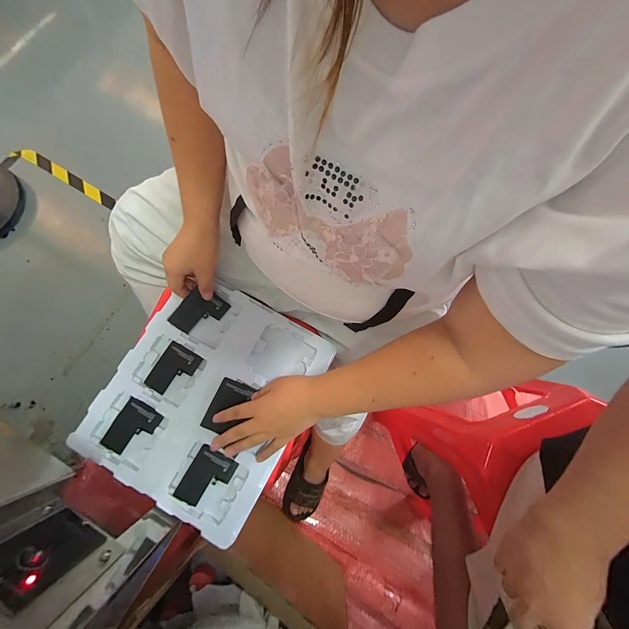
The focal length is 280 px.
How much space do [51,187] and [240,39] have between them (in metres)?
1.396

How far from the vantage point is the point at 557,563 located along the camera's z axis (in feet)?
0.840

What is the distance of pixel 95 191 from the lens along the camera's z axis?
106.0 cm

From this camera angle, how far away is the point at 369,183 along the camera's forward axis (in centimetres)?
17.1

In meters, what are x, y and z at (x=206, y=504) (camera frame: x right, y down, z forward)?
(-0.152, 0.269, 0.389)

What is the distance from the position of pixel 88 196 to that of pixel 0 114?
5.022ft

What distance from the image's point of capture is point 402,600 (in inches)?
28.90

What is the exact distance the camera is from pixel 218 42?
146 millimetres

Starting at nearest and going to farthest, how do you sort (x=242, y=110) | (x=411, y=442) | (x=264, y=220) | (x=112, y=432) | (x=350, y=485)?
1. (x=242, y=110)
2. (x=264, y=220)
3. (x=112, y=432)
4. (x=411, y=442)
5. (x=350, y=485)

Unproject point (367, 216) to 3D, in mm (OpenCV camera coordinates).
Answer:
(35, -64, 179)

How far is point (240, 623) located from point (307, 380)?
0.528m

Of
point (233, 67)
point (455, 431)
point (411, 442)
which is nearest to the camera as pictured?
point (233, 67)

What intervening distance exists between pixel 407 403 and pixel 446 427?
38.2 centimetres

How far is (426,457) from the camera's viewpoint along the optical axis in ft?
1.984

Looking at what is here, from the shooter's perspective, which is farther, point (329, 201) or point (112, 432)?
point (112, 432)

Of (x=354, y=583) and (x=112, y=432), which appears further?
(x=354, y=583)

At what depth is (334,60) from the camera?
5.25 inches

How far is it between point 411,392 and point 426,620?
0.871m

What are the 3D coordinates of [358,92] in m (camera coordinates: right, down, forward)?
(0.023, -0.115, 0.142)

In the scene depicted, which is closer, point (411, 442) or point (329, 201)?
point (329, 201)

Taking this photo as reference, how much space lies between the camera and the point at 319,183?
0.612 feet

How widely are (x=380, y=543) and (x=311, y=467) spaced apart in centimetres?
30.6

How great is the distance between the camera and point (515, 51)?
0.332 ft
